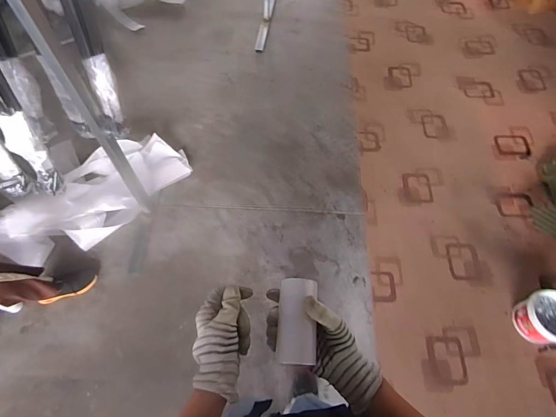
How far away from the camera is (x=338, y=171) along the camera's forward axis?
5.760 feet

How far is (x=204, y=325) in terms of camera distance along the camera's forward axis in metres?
0.405

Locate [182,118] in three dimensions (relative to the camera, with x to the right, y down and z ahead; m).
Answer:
(-0.541, -0.511, 1.922)

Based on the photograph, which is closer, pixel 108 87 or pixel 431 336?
pixel 108 87

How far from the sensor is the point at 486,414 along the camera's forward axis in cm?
120.9

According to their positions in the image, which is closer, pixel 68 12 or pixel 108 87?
pixel 68 12

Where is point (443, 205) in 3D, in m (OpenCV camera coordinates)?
(0.825, -0.018, 1.676)

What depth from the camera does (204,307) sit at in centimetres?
42.3

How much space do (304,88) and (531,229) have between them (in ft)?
4.774

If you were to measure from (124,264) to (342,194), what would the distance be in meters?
1.082

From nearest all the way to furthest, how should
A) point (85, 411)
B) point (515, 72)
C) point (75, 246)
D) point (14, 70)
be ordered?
point (14, 70), point (85, 411), point (75, 246), point (515, 72)

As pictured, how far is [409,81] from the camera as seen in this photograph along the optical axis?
217.1 centimetres

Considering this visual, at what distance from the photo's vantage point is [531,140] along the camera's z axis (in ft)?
6.266

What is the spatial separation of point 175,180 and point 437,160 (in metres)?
1.377

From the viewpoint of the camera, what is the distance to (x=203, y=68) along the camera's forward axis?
209.3 centimetres

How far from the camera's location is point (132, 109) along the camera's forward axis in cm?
186.5

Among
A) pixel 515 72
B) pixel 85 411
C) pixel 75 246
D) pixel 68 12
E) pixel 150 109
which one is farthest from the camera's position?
pixel 515 72

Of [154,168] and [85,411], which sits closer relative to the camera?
[85,411]

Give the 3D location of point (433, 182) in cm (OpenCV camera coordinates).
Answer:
(81.5, -13.9, 175.9)

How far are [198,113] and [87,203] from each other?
0.763 meters

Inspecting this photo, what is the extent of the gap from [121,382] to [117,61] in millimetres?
1697

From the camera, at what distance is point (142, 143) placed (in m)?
1.719

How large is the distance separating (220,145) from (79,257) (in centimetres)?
87.5
